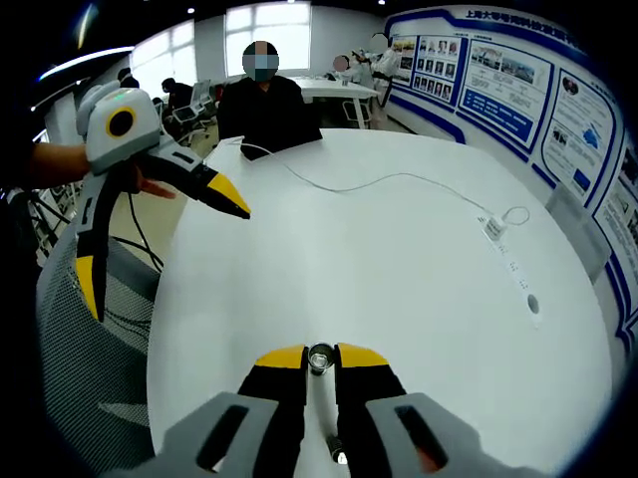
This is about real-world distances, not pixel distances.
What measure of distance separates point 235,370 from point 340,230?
235 mm

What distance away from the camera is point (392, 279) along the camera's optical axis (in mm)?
259

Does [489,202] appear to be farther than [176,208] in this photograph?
No

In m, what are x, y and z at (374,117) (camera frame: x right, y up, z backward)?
(0.629, 1.579, -2.150)

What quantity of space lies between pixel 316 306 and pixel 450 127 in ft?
9.823

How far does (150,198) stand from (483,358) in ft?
8.553

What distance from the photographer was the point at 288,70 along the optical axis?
116.94 inches

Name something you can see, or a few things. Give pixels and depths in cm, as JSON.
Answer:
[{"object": "spring", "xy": [319, 355], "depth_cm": 11.6}]

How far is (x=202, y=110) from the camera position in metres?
2.311

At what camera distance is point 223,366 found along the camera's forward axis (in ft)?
0.580

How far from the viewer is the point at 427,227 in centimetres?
32.7

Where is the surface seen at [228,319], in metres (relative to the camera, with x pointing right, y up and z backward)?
(-0.107, -0.083, -0.214)

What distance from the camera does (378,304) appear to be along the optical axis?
236mm

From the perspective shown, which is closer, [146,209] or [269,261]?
[269,261]

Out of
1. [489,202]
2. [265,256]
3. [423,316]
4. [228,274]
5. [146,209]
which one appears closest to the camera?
[423,316]

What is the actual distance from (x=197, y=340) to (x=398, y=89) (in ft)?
14.127

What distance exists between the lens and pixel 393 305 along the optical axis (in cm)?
23.5

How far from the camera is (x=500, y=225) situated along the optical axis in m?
0.292
